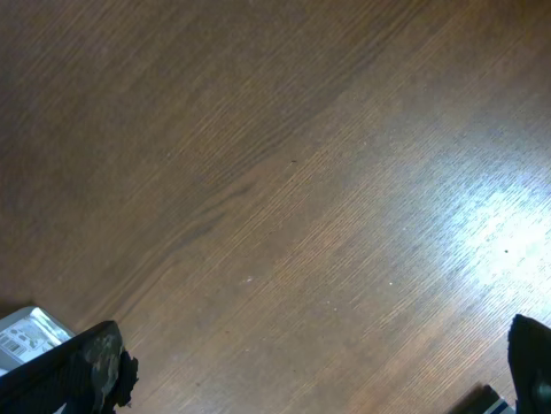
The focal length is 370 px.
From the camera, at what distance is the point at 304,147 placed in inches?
13.15

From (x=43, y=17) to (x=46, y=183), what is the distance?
13.8 cm

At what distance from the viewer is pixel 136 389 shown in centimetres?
37.4

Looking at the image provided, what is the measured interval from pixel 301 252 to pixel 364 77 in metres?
0.17

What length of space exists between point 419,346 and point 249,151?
25.5cm

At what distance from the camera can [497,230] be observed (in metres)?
0.34

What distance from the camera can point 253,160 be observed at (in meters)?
0.34

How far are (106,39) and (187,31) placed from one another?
0.07 m

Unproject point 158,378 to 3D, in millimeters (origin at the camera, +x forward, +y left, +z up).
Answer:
(372, 113, -168)

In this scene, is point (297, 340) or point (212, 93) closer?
point (212, 93)

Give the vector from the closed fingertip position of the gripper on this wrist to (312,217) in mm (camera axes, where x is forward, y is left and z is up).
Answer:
(250, -29, 24)

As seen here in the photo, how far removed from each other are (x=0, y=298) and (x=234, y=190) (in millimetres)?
238

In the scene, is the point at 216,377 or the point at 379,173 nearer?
the point at 379,173

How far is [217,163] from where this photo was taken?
0.34m

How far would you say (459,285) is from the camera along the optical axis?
13.94 inches

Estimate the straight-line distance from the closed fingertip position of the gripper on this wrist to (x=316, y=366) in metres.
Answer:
0.30

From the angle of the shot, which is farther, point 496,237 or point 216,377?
point 216,377

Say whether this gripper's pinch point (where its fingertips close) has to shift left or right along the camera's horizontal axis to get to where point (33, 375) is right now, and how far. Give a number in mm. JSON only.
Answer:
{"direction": "left", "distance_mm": 50}

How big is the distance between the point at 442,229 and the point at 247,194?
187 mm

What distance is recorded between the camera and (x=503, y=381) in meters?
0.37

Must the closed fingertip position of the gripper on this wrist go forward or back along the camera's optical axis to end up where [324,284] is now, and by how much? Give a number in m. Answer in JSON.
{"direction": "forward", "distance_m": 0.260}

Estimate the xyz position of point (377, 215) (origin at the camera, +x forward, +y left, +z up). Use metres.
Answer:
(0.344, -0.096, -0.008)

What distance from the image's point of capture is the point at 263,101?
328 mm

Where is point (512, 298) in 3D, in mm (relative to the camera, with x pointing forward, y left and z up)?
(356, -238, -92)

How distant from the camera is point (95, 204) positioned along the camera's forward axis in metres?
0.34
